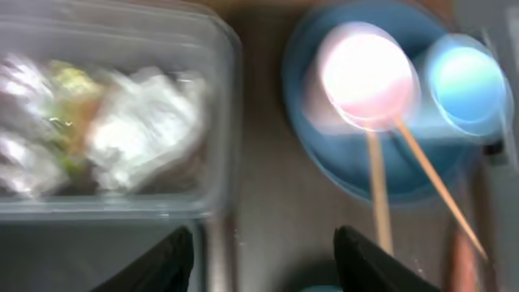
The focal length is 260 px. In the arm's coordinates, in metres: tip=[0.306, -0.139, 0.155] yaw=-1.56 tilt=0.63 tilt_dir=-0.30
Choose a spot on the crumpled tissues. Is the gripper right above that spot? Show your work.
Crumpled tissues: at (145, 133)
Where the gripper would land: (223, 205)
Gap right in the image ≈ -0.069 m
Gap up in the image ≈ 0.062 m
Image right, in the arm's axes = (cos(yaw), sin(yaw)) = (cos(-1.56), sin(-1.56)) = (0.011, -1.000)
Image up, in the arm's axes = (-sin(yaw), cos(yaw)) = (1.000, 0.011)
Move = gap right × image right + gap up × image up = -0.069 × (0.011, -1.000) + 0.062 × (1.000, 0.011) = (0.061, 0.070) m
New position = tip + move = (0.306, -0.139) + (0.061, 0.070) = (0.367, -0.069) m
Distance to move = √(0.061² + 0.070²) = 0.093 m
Lined up (within 0.02 m)? 0.093 ≥ 0.02, so no
